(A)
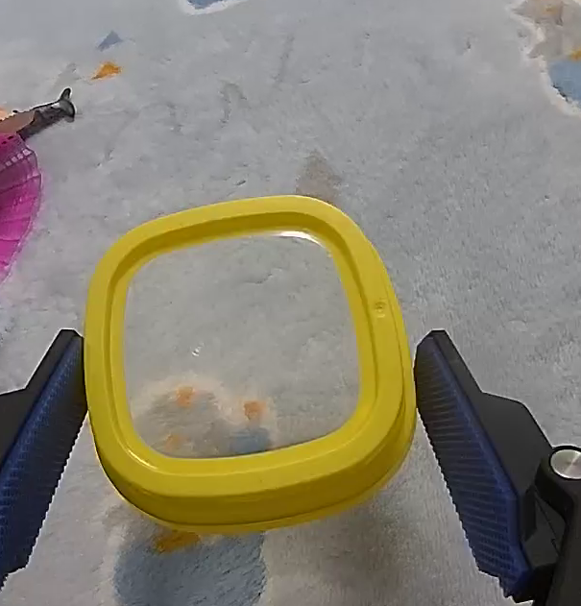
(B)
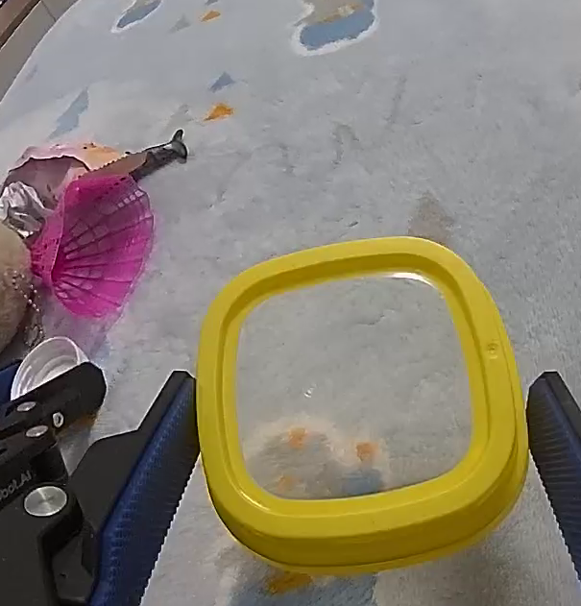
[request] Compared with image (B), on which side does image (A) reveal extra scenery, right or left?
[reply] Right.
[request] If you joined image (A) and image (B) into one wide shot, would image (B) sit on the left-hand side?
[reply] Yes.
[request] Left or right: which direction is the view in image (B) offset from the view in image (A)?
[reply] Left.
